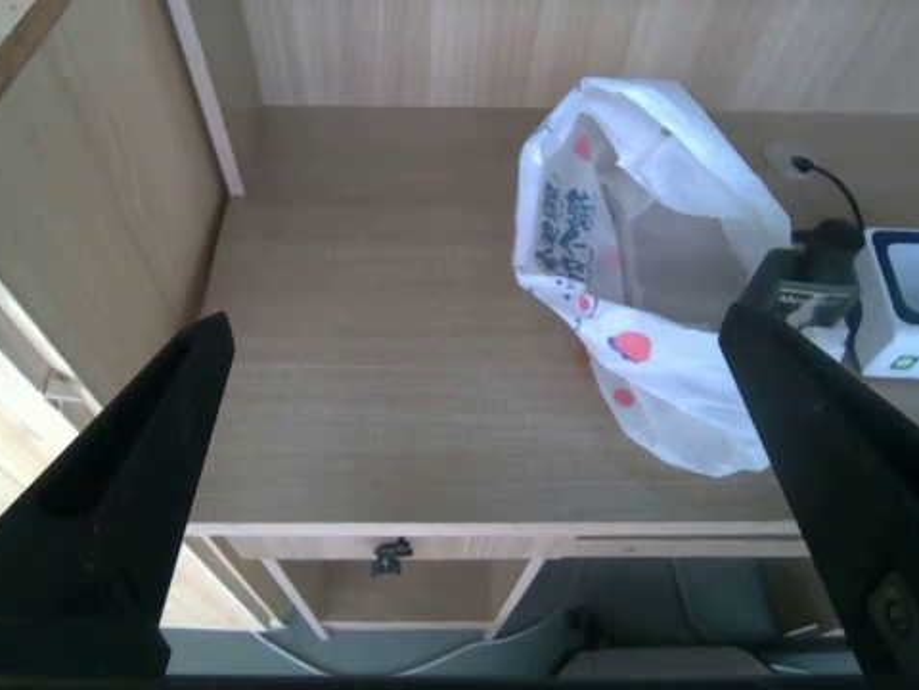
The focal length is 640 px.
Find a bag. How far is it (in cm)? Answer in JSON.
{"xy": [651, 217], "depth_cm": 61.3}
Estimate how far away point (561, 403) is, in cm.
50.9
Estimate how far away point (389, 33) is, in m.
0.640
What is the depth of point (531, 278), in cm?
47.7
